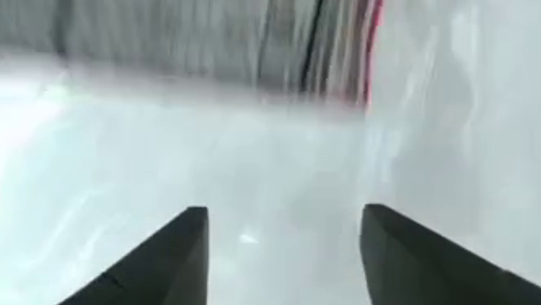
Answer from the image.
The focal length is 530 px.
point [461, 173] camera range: 22cm
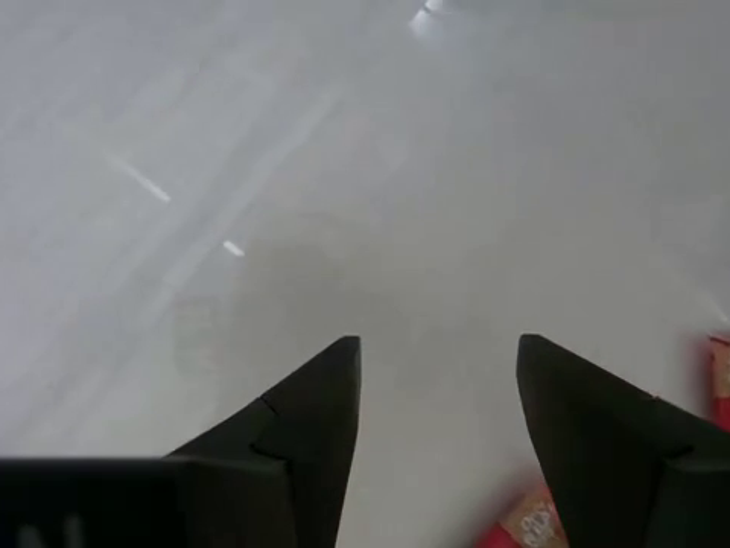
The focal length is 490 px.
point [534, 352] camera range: 10cm
